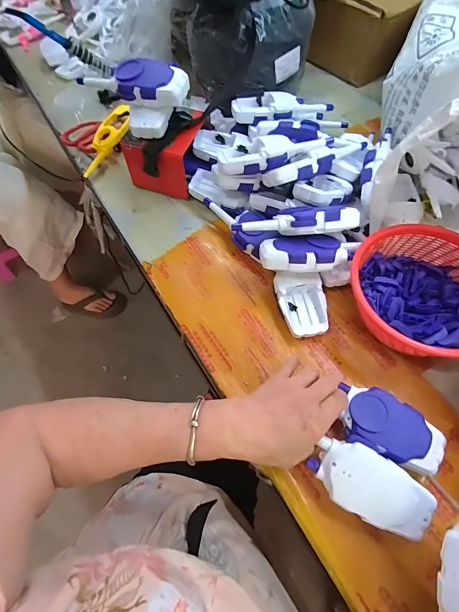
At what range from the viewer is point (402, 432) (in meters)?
0.347

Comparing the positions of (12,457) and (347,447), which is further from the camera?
(347,447)

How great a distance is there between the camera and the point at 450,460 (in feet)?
1.206

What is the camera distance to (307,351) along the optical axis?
429 millimetres

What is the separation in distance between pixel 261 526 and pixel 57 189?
1.229 meters

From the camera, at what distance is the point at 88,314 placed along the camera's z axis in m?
1.234

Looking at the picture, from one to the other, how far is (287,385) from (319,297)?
0.484ft

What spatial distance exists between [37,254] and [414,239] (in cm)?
100.6

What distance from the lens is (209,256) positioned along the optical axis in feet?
1.650

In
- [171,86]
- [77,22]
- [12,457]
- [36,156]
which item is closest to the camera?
[12,457]

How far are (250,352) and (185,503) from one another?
7.69 inches

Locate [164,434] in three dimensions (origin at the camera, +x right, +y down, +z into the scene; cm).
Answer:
(-6.1, 12.1, 30.0)

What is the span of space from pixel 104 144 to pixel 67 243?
1.679 ft

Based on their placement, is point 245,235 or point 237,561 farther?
point 245,235

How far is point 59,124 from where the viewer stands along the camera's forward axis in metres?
0.689

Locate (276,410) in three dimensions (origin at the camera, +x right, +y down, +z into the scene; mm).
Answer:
(48, 106, 323)

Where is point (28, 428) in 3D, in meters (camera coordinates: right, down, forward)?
(-0.178, 0.108, 0.282)

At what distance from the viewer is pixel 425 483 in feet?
1.157

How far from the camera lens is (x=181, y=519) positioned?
35.6cm

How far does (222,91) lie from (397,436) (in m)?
0.640

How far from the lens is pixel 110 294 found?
1209 mm

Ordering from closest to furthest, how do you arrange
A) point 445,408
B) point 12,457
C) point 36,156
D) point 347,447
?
point 12,457, point 347,447, point 445,408, point 36,156

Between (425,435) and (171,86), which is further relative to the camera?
(171,86)
